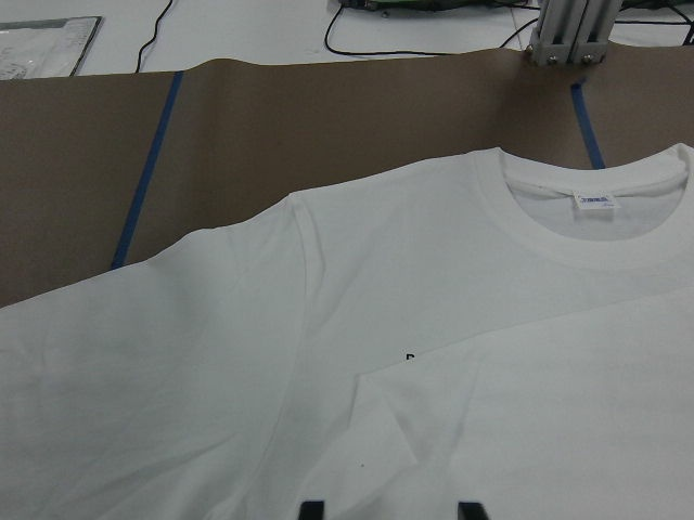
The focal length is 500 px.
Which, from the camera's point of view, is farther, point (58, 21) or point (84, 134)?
point (58, 21)

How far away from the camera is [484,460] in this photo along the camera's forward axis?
30.1 cm

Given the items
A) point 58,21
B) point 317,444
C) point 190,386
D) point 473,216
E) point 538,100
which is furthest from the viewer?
point 58,21

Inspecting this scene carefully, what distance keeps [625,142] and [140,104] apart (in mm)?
465

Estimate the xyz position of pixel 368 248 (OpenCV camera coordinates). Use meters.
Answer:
(0.016, -0.008, 0.394)

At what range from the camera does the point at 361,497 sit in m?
0.294

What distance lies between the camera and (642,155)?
16.76 inches

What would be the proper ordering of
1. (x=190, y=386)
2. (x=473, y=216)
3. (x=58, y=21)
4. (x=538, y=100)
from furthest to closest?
(x=58, y=21)
(x=538, y=100)
(x=473, y=216)
(x=190, y=386)

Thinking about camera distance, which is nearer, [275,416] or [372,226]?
[275,416]

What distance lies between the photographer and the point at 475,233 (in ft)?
1.296

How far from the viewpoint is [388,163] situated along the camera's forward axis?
0.444 meters

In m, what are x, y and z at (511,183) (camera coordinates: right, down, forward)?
(0.136, -0.063, 0.420)

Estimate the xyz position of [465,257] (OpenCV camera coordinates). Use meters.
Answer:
(0.090, -0.001, 0.383)

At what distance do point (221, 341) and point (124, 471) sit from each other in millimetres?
101

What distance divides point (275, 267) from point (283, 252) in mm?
14

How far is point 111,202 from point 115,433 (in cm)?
20.9

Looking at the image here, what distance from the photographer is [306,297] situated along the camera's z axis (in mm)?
374

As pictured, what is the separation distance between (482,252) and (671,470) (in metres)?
0.180

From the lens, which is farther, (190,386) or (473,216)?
(473,216)

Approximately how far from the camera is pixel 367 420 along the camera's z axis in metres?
0.319

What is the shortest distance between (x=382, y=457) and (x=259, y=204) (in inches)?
9.05

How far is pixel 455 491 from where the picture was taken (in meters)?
0.292

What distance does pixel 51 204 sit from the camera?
44.8cm
